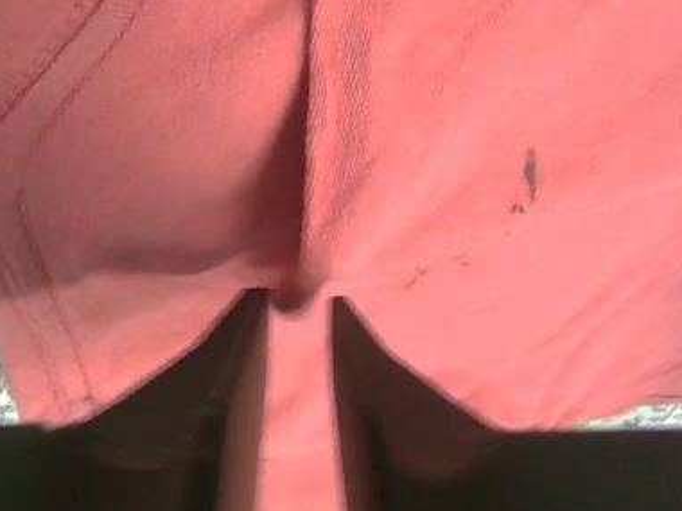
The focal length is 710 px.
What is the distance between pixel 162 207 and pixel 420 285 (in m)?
0.089

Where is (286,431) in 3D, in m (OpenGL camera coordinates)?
(-0.017, -0.055, -0.223)

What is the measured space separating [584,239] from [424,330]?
58 mm

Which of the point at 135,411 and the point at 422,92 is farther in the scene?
the point at 422,92

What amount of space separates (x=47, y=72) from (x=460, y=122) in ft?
0.256

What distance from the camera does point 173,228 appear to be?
0.147 metres

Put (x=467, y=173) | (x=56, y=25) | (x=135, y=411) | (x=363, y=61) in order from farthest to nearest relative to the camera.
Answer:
(x=467, y=173) → (x=363, y=61) → (x=56, y=25) → (x=135, y=411)

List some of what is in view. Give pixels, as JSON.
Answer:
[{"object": "cloth", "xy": [298, 305]}]

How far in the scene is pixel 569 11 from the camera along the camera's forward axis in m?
0.141

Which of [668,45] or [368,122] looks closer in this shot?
[368,122]

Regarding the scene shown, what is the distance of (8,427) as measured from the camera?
0.034m

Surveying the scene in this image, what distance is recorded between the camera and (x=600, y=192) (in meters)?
0.171

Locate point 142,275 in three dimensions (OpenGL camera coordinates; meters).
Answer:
(-0.044, -0.004, -0.153)

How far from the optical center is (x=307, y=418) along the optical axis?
224mm

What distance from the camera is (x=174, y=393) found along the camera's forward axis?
8.9cm

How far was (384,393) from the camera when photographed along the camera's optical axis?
91 millimetres

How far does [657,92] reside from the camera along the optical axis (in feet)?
0.541

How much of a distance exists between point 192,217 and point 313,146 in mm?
33
